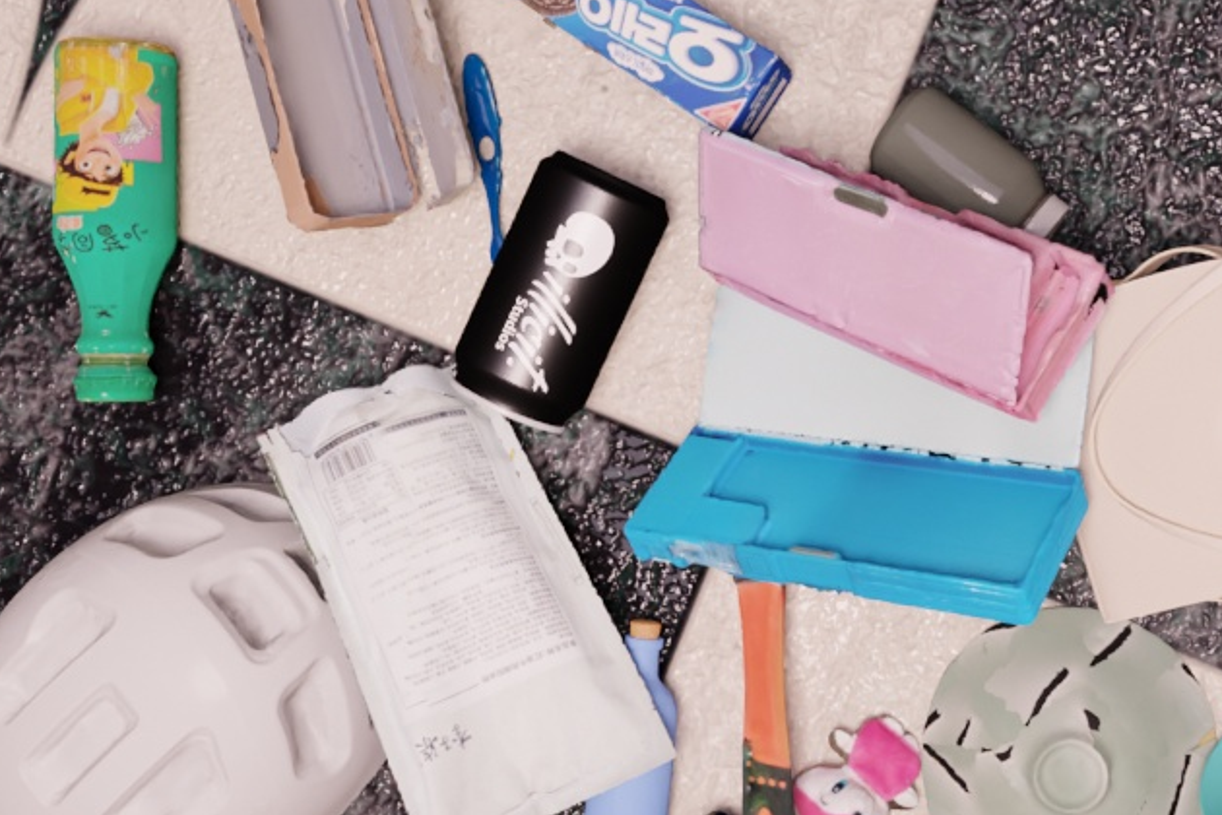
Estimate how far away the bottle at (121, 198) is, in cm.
104.6
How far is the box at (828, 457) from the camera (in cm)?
97.1
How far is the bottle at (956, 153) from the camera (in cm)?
99.6
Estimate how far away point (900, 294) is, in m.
0.880
